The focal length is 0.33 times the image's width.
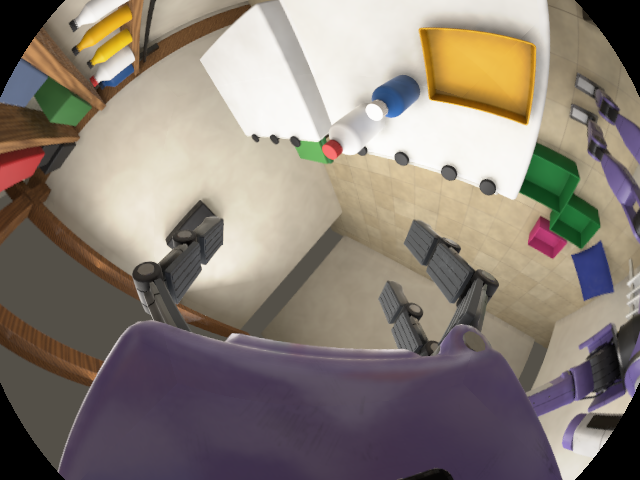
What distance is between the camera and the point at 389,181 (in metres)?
2.252

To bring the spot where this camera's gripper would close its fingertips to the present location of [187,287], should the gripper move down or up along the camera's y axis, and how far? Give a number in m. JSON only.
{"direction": "down", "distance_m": 0.019}

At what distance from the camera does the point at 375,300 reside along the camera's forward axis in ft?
11.427

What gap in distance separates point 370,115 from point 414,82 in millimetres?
173

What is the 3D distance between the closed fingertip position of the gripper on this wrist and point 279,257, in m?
2.956

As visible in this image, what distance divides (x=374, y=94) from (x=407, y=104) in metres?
0.079

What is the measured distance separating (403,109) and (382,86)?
0.070 metres

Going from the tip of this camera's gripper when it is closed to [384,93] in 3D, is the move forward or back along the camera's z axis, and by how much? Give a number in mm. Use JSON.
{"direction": "forward", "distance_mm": 218}

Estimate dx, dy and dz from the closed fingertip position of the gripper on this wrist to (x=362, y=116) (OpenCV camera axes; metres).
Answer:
(0.125, -0.354, 0.371)

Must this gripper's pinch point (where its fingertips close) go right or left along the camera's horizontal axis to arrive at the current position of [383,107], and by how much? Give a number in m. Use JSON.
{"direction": "right", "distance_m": 0.137}

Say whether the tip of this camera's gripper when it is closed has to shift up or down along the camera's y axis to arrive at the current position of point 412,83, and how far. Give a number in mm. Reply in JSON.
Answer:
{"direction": "up", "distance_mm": 385}

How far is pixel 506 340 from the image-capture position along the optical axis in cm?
219.3

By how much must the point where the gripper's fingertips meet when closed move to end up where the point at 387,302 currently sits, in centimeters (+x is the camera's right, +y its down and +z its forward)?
(5.8, 4.3, 0.7)

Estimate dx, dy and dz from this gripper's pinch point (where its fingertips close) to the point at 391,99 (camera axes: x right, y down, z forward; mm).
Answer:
(158, -307, 218)

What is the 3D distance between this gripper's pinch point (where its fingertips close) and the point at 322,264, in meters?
4.151

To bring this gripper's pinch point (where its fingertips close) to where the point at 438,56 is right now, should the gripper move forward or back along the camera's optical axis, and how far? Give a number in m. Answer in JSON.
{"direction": "forward", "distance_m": 0.143}

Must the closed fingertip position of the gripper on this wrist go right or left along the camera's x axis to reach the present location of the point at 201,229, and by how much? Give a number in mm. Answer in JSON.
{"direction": "left", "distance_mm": 65}

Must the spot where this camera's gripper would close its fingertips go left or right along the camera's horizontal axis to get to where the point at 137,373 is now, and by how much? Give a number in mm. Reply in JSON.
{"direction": "left", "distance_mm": 20}

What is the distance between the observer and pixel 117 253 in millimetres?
1348

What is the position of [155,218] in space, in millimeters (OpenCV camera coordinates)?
(-1554, -203, 1566)
